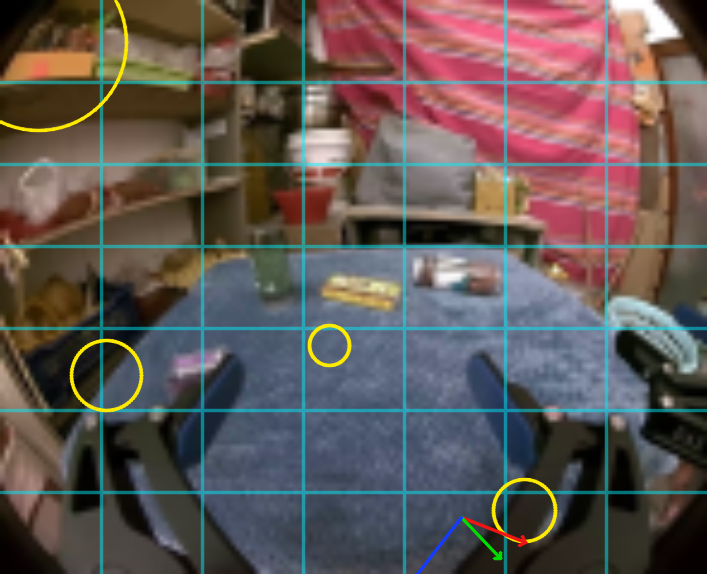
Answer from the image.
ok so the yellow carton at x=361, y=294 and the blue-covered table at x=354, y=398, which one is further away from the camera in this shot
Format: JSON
{"estimate": "yellow carton"}
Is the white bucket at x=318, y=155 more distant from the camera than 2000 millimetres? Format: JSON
{"estimate": false}
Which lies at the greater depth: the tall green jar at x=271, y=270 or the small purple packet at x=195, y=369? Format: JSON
{"estimate": "tall green jar"}
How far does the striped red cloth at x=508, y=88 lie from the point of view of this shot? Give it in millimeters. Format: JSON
{"estimate_mm": 923}
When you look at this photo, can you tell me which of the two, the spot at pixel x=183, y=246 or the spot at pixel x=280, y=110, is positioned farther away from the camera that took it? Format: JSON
{"estimate": "spot at pixel x=280, y=110"}
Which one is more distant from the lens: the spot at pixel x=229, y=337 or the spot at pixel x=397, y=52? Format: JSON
{"estimate": "spot at pixel x=397, y=52"}
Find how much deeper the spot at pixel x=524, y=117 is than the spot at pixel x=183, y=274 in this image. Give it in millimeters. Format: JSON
{"estimate_mm": 213}
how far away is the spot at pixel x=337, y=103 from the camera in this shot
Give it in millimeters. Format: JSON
{"estimate_mm": 1038}
